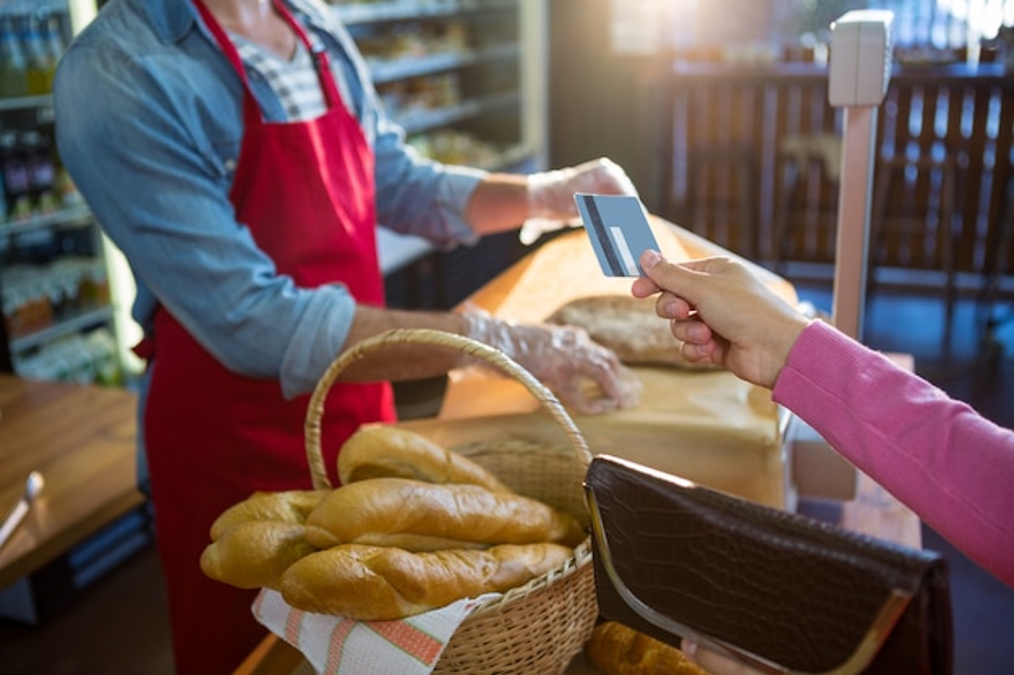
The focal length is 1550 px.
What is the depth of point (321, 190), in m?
2.00
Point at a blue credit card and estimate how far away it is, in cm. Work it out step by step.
Location: (616, 232)
Edge pixels: (596, 195), (640, 275)
Size in pixels = sqrt((640 - 596)**2 + (275 - 195)**2) = 91 px
Real size ~ 8.7 cm
Depth = focal length * real size / size in pixels = 1550 * 8.7 / 91 = 148.2 cm
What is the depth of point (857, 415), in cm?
130.1
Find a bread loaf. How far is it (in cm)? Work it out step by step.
Location: (410, 577)
Edge pixels: (281, 590), (572, 554)
Size in pixels = sqrt((572 - 281)**2 + (590 - 554)**2) = 293 px
Real size ~ 26.6 cm
Depth = focal length * real size / size in pixels = 1550 * 26.6 / 293 = 140.7 cm
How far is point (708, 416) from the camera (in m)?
1.76
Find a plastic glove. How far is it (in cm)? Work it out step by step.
Location: (562, 363)
Edge pixels: (464, 314), (637, 400)
Size in pixels = sqrt((637 - 464)**2 + (400 - 314)**2) = 193 px
Real size ~ 22.3 cm
Depth = focal length * real size / size in pixels = 1550 * 22.3 / 193 = 179.1 cm
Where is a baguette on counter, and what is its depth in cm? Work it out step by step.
Location: (626, 329)
Edge pixels: (564, 303), (718, 368)
Size in pixels = sqrt((718 - 564)**2 + (368 - 303)**2) = 167 px
Real size ~ 21.1 cm
Depth = focal length * real size / size in pixels = 1550 * 21.1 / 167 = 195.8 cm
